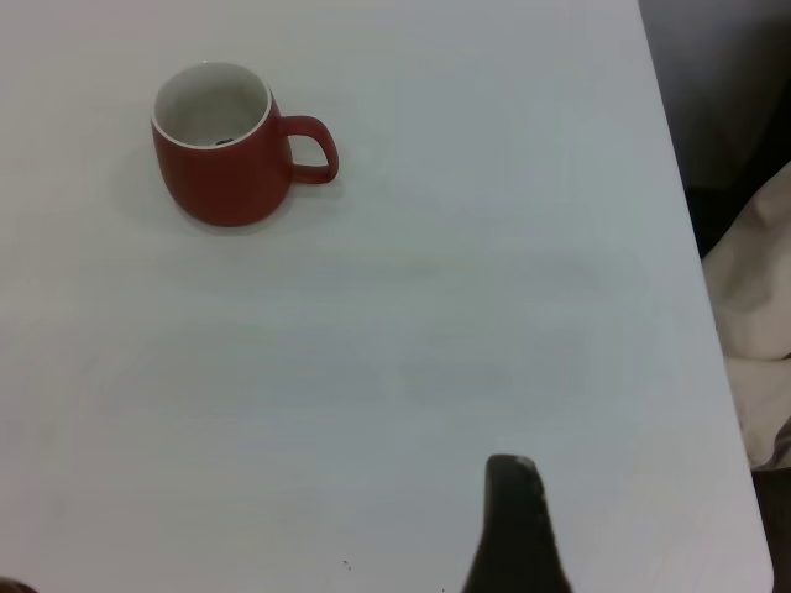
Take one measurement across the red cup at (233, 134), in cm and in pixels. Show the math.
True span ≈ 11.3 cm
Edge pixels: (195, 65), (275, 209)
Apparent span = √((275 - 195)² + (209 - 65)²) = 165 px
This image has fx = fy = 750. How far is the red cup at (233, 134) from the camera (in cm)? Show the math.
Depth = focal length × true span / apparent span = 750 × 11.3 / 165 = 51.4 cm
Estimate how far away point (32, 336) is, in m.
0.514
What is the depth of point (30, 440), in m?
0.479
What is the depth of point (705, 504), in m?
0.472
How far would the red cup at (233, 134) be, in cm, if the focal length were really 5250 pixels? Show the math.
Depth = focal length × true span / apparent span = 5250 × 11.3 / 165 = 359.5 cm
